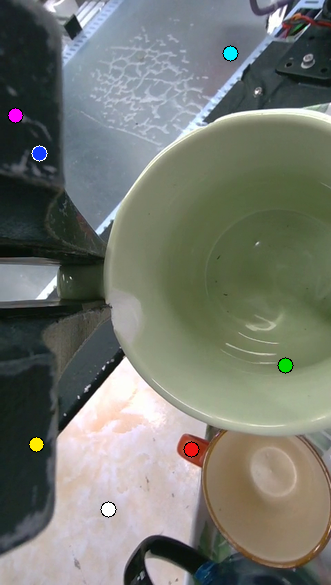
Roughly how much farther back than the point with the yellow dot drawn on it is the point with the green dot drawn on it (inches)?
about 3.6 inches
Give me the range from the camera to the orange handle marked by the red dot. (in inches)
about 6.7 inches
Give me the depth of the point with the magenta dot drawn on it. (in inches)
about 1.2 inches
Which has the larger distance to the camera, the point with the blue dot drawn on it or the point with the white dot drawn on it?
the point with the white dot drawn on it
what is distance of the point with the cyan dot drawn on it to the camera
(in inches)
about 14.7 inches
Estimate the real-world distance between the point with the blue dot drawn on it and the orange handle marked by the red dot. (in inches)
about 7.0 inches
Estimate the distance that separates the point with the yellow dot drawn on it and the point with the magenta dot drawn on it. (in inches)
about 1.4 inches
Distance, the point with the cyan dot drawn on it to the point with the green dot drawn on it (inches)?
about 16.5 inches
